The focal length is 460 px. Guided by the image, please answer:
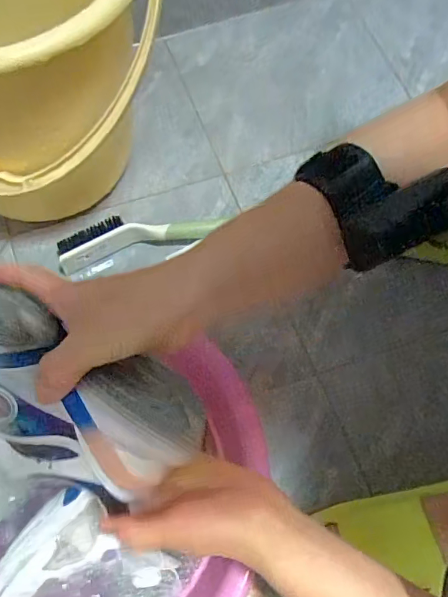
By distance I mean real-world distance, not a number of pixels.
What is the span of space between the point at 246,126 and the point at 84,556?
60.8 centimetres

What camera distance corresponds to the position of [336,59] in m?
0.814

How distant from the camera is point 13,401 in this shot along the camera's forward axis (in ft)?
0.809

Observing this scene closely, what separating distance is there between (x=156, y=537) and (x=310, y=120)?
0.649 meters

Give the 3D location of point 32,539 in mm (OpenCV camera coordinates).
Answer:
(-162, 203, 343)

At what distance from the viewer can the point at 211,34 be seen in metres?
0.765

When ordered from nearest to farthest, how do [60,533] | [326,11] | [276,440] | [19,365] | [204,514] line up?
[19,365]
[204,514]
[60,533]
[276,440]
[326,11]

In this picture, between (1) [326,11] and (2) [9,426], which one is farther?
(1) [326,11]

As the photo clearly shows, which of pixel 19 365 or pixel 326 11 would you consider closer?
pixel 19 365

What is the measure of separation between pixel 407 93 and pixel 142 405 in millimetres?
730

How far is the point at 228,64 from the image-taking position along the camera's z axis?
760mm

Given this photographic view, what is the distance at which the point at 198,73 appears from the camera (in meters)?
0.739

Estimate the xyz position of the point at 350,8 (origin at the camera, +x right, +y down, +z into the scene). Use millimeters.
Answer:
(194, -467, 845)

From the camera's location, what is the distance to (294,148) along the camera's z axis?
71.0 cm

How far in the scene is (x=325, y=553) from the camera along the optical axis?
26.4 cm

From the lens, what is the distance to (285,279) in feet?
0.999

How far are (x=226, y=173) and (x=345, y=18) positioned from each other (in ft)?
1.239

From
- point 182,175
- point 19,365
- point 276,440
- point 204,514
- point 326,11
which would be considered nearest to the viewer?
point 19,365

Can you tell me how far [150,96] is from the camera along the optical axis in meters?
0.700

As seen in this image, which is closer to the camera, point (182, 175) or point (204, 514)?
point (204, 514)

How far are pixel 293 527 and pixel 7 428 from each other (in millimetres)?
185

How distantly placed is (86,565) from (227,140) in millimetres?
581

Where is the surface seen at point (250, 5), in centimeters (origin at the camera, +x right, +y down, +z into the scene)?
(2.8, -44.7, 77.5)
